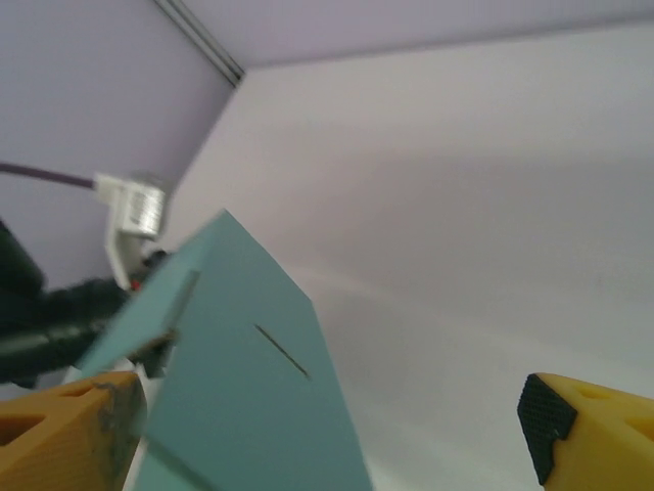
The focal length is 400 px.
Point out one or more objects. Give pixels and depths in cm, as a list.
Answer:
- white fitting (133, 210): 26.1 cm

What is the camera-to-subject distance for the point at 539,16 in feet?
1.483

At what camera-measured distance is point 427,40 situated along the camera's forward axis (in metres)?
0.549

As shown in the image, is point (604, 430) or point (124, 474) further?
point (124, 474)

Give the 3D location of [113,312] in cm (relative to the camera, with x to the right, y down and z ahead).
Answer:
(-15.3, 4.8, 28.1)

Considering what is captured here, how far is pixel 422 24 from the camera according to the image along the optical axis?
527 millimetres

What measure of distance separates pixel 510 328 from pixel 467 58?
35.0cm

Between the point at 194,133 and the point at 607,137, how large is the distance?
0.681 m

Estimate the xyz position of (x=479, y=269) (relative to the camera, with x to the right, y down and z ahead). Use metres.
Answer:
(0.142, 0.023, 0.377)

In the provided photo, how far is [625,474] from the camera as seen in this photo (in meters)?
0.062

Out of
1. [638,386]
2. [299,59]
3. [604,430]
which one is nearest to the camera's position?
[604,430]

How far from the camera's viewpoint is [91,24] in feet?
2.025

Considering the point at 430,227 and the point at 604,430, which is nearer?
the point at 604,430

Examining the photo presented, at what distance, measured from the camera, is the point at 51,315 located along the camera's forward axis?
27.6cm

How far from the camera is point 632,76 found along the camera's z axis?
0.383m

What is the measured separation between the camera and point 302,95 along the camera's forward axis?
661mm

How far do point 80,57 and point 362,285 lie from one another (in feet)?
1.875

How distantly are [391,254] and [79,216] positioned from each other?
55.2 cm
